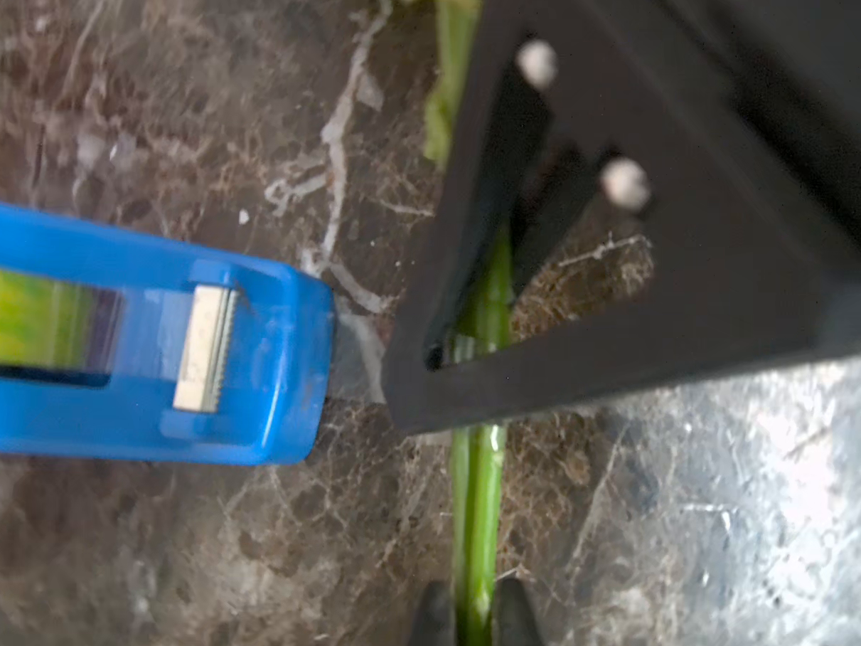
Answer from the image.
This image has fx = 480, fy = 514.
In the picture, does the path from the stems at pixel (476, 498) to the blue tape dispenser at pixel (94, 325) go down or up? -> up
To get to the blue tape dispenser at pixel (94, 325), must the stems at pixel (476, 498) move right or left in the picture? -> left
